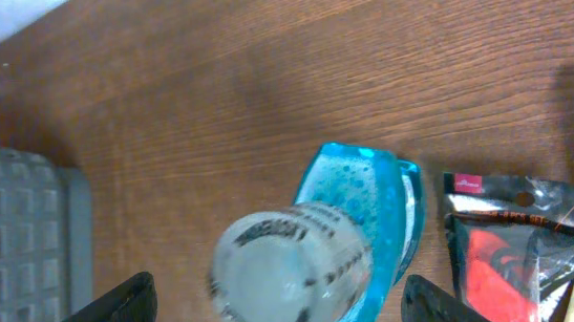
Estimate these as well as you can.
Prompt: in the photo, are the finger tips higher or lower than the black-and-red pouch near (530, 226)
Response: Lower

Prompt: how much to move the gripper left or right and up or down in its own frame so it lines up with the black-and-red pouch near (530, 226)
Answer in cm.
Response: Right: 13.1 cm, down: 2.9 cm

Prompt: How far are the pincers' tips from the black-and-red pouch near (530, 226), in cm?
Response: Approx. 15.3 cm

